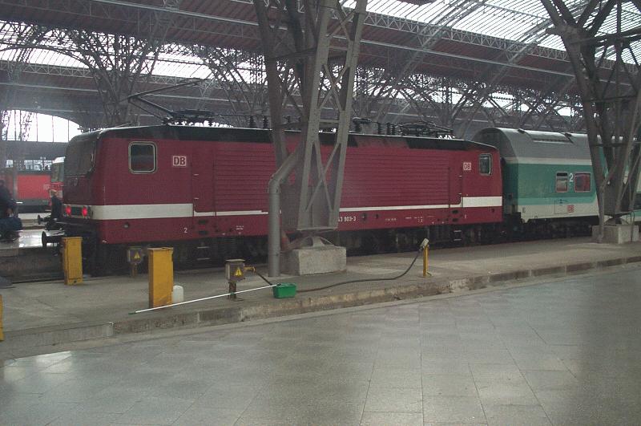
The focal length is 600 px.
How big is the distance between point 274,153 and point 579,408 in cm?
962

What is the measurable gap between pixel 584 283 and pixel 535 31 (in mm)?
31260

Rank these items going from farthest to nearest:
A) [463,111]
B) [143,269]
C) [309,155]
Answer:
[463,111], [143,269], [309,155]

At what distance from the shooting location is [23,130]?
204ft

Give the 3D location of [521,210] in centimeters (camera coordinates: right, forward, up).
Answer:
(680, 2022, 8)

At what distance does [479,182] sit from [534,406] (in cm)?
1443

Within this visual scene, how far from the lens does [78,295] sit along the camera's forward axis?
10.4 meters

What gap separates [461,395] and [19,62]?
130ft

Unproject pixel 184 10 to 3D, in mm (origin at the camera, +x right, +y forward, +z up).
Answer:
(-6411, 28156, 9532)

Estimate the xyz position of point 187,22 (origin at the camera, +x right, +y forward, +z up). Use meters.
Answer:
(-6.80, 30.59, 9.74)

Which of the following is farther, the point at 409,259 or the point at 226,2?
the point at 226,2

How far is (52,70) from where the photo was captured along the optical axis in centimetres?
4247

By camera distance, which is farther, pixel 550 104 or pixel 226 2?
pixel 550 104

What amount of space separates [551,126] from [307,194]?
4485cm

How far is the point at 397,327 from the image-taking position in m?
8.45

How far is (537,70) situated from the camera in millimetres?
42812

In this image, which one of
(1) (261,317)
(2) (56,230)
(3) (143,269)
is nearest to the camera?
(1) (261,317)

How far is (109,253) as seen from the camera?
1319 centimetres

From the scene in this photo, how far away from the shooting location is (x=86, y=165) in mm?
13305

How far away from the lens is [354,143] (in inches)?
640

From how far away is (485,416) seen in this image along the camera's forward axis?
16.6 ft

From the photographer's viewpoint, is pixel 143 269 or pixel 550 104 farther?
pixel 550 104

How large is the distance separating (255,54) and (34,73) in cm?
1725
